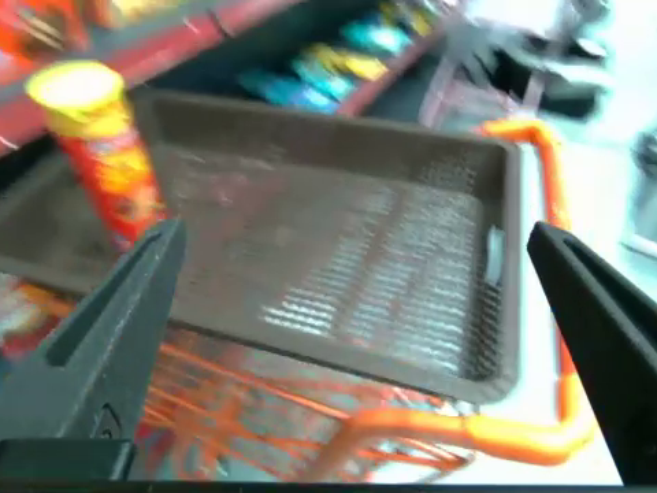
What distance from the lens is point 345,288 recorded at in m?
0.52

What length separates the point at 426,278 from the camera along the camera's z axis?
52.6 centimetres

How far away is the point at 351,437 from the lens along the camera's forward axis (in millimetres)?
391

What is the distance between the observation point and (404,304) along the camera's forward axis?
50.2 centimetres

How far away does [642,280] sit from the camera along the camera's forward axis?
189.3 centimetres

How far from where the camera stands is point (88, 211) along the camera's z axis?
586 mm

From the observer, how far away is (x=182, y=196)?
2.022ft
